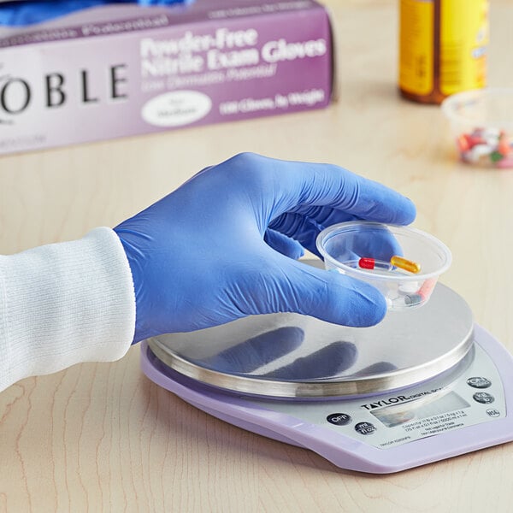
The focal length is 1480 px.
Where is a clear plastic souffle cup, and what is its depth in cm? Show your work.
Position in the image: (386, 260)
Edges: (318, 238), (438, 275)
Span in the image = √((438 − 318)² + (275 − 238)²) = 126 px
Physical span ≈ 6.1 cm
Distance = focal length × physical span ÷ span in the image = 1480 × 6.1 ÷ 126 = 71.7 cm
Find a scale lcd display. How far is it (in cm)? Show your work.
Position in the image: (420, 409)
Edges: (376, 417), (464, 399)
Span in the image = √((464 − 376)² + (417 − 399)²) = 90 px
Physical span ≈ 4.1 cm
Distance = focal length × physical span ÷ span in the image = 1480 × 4.1 ÷ 90 = 67.4 cm
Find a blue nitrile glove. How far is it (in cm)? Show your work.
Position in the image: (232, 248)
Edges: (132, 271), (415, 212)
Span in the image = √((415 − 132)² + (271 − 212)²) = 289 px
Physical span ≈ 13.1 cm
Distance = focal length × physical span ÷ span in the image = 1480 × 13.1 ÷ 289 = 67.1 cm
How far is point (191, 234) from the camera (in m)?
0.673
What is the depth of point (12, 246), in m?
0.855
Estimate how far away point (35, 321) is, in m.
0.651
